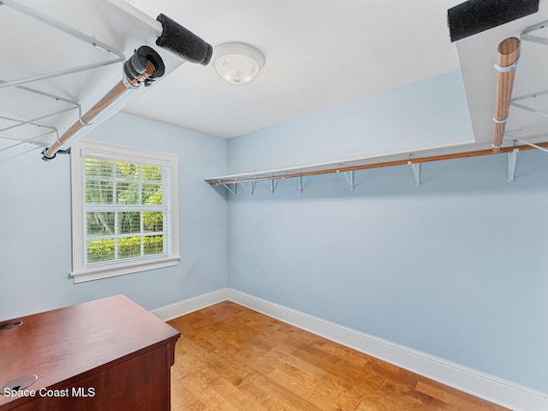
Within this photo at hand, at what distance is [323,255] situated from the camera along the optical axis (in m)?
2.79

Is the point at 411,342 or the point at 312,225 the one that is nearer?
the point at 411,342

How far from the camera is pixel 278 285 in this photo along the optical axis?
10.5 ft

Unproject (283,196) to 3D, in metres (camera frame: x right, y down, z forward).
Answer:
(0.12, -0.11, 3.17)

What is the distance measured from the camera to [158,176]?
3.16m

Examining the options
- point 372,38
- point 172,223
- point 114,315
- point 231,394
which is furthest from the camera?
point 172,223

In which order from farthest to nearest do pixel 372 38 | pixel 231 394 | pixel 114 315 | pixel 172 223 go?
1. pixel 172 223
2. pixel 231 394
3. pixel 372 38
4. pixel 114 315

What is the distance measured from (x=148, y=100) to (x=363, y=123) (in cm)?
214

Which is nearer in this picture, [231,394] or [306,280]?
[231,394]

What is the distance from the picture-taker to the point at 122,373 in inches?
40.1

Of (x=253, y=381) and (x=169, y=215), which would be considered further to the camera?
(x=169, y=215)

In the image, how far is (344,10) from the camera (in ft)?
4.58

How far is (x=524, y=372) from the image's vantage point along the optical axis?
5.81ft

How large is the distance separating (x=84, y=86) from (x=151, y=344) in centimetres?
106

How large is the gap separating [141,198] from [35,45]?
2.54 metres

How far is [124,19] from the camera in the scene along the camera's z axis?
58 cm

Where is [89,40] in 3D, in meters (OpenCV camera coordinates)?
(-0.47, -0.42, 0.65)

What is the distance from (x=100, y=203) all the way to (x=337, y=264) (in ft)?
8.49

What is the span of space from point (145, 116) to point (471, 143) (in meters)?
3.11

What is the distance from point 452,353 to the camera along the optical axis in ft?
6.65

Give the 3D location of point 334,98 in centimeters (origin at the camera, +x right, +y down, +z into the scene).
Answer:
(60, -105, 251)

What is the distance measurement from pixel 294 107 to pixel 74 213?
245 cm

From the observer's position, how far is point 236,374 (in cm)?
215
